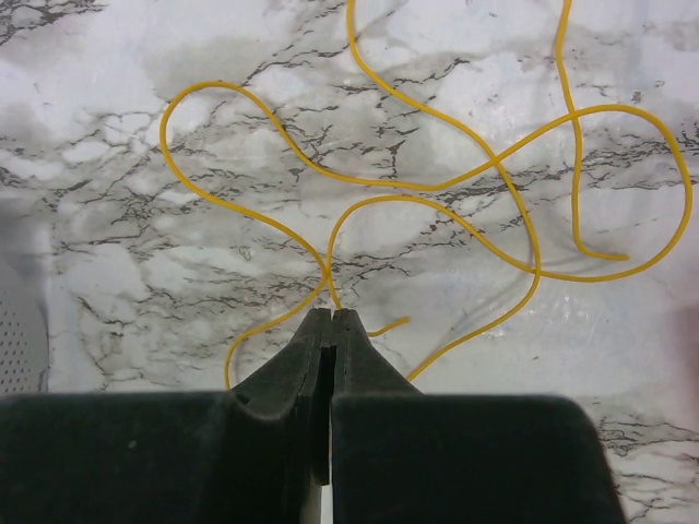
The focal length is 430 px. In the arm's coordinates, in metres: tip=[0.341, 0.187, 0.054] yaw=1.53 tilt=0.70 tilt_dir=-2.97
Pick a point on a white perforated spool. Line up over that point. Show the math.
White perforated spool: at (23, 328)
Spot straight below the gripper: (354, 291)
Offset right in the image ~ -0.158 m
Offset up in the image ~ -0.019 m
Image right, in the arm's axes = (cos(yaw), sin(yaw)) = (cos(1.53), sin(1.53)) = (0.041, 0.999)
Image up, in the arm's axes = (-sin(yaw), cos(yaw)) = (-0.999, 0.041)
Move = offset right * image right + offset up * image up = -0.158 * (0.041, 0.999) + (-0.019) * (-0.999, 0.041) = (0.013, -0.159) m
New position = tip + move = (0.341, 0.187) + (0.013, -0.159) = (0.354, 0.028) m
Distance to move = sqrt(0.013**2 + (-0.159)**2) = 0.160 m
Lined up before moving (within 0.02 m)? 0.160 >= 0.02, so no
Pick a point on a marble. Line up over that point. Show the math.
Marble: at (146, 275)
Spot straight below the gripper: (354, 291)
Offset right in the image ~ -0.100 m
Offset up in the image ~ 0.004 m
Image right, in the arm's axes = (cos(yaw), sin(yaw)) = (cos(1.53), sin(1.53)) = (0.041, 0.999)
Image up, in the arm's axes = (-sin(yaw), cos(yaw)) = (-0.999, 0.041)
Move = offset right * image right + offset up * image up = -0.100 * (0.041, 0.999) + 0.004 * (-0.999, 0.041) = (-0.008, -0.100) m
New position = tip + move = (0.341, 0.187) + (-0.008, -0.100) = (0.333, 0.087) m
Distance to move = sqrt((-0.008)**2 + (-0.100)**2) = 0.100 m
Lined up before moving (within 0.02 m)? 0.100 >= 0.02, so no
